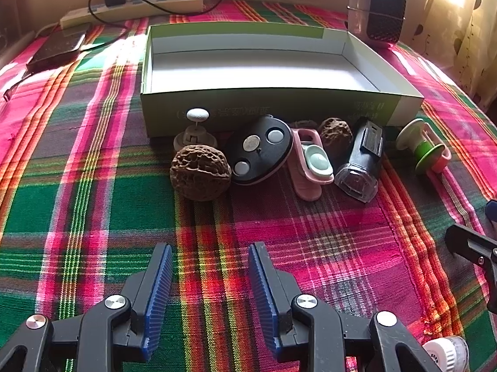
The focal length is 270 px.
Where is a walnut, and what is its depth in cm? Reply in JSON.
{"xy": [200, 173], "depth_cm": 13.2}
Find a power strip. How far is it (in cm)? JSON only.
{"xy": [135, 8], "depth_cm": 37.5}
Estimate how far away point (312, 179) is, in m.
0.135
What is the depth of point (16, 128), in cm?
19.6
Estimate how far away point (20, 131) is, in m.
0.193
